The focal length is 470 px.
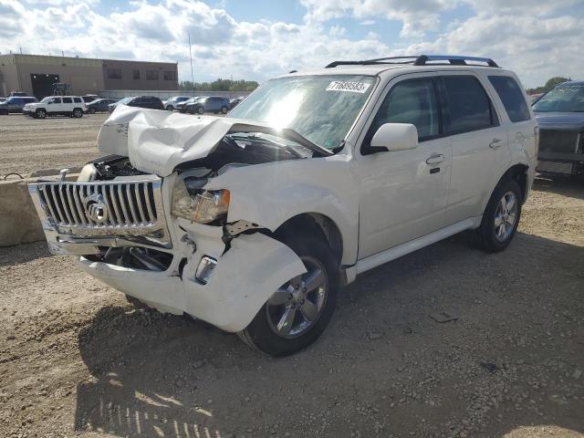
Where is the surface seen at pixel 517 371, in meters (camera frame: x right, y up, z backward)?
(1.50, -1.02, -3.10)

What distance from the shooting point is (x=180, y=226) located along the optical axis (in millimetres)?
2840

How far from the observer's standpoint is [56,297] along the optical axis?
4176mm

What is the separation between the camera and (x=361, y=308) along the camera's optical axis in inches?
156

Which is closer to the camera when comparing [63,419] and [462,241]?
[63,419]

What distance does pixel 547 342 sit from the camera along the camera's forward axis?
3465 mm

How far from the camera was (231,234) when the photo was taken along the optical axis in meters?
2.77

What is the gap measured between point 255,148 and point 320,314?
4.21 ft

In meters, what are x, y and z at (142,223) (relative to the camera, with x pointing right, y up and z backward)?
(-0.92, -0.03, -2.88)

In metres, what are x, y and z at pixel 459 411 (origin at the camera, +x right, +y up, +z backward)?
(0.98, -1.13, -2.73)

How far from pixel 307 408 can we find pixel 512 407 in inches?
48.0

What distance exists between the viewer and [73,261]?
5.04m

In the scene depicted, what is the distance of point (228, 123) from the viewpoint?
9.51 feet

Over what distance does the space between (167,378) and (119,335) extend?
2.40ft

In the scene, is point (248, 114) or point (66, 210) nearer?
point (66, 210)

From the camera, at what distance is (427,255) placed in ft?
17.0

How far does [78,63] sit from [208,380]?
76.3 meters

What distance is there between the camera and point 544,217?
22.2ft

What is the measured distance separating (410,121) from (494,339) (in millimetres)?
1871

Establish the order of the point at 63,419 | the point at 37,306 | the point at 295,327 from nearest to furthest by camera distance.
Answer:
the point at 63,419 < the point at 295,327 < the point at 37,306

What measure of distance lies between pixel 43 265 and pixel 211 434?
10.7ft

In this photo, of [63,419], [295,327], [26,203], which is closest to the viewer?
[63,419]

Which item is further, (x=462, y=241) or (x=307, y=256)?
(x=462, y=241)
